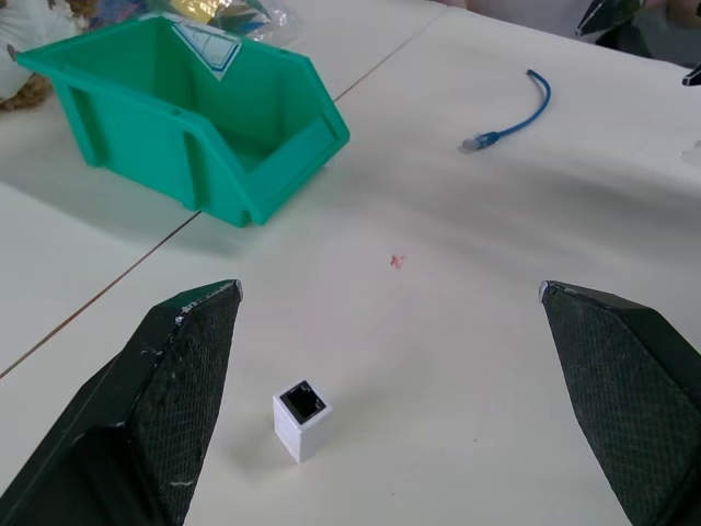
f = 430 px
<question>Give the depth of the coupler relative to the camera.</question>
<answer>17.9 centimeters</answer>
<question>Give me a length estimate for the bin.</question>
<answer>20.7 centimeters</answer>
